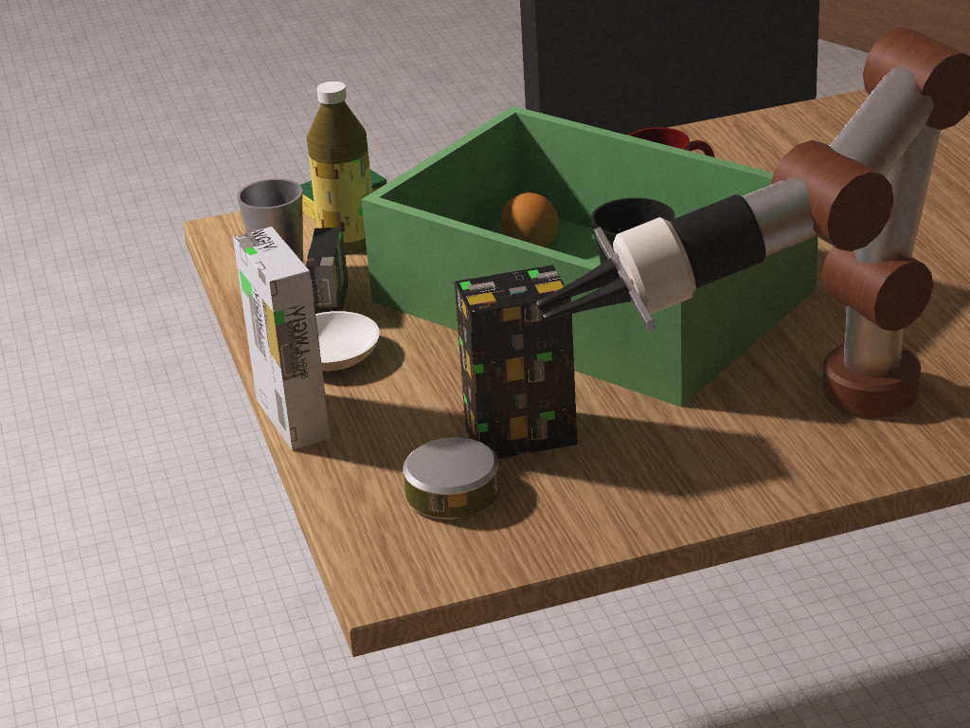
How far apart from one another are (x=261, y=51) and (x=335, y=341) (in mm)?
2809

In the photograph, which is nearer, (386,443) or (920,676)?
(386,443)

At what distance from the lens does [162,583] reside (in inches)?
113.62

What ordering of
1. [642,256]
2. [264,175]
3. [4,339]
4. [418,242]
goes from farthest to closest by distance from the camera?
[264,175]
[4,339]
[418,242]
[642,256]

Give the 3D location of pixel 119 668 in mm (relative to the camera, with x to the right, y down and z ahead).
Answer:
(-518, 432, 2725)

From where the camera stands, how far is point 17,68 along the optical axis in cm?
462.6

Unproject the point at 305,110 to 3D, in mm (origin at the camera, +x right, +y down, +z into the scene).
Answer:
(-403, -569, 4319)

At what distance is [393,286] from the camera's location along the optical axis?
1980 mm

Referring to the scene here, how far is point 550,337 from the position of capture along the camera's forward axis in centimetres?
169.9

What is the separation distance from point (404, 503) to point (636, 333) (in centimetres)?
27.9

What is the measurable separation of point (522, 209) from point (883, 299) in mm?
472

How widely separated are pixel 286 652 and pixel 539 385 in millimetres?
1134

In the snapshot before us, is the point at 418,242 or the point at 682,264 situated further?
the point at 418,242

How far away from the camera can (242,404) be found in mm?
3296

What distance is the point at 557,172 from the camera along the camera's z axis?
2.108m

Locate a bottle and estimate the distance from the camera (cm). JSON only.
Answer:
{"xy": [339, 166], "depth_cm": 204.6}

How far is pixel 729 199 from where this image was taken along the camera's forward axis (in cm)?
155.0

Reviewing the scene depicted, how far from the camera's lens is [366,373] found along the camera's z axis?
1892mm
